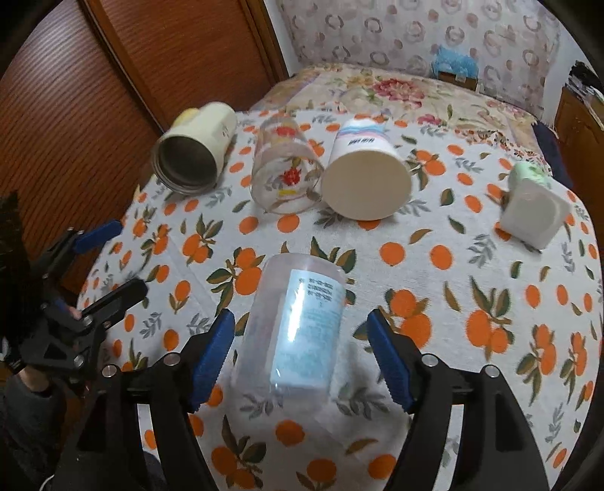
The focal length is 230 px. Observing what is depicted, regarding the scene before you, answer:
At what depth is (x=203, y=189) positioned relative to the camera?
270 millimetres

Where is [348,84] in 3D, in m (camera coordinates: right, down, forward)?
(0.238, -0.843, 0.902)

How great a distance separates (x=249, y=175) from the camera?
26.4 centimetres

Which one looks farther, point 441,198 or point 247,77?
point 247,77

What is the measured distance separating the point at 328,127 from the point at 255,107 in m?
0.760

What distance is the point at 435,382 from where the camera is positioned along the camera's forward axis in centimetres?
6.1

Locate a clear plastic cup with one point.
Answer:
(298, 325)

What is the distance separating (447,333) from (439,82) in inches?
53.23

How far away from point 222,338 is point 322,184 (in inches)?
5.09

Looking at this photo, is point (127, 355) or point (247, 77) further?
point (247, 77)

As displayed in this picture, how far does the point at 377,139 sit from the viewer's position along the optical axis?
0.508ft

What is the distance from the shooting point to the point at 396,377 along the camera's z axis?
2.92 inches

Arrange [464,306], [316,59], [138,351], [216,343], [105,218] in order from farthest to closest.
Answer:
[316,59] > [105,218] > [138,351] > [464,306] > [216,343]

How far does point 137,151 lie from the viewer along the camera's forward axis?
644 millimetres

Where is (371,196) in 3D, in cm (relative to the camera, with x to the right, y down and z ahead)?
(5.5, -4.6, 17.1)

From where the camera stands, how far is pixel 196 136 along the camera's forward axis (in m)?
0.209

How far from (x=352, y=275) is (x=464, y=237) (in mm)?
106

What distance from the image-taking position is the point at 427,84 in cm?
80.9
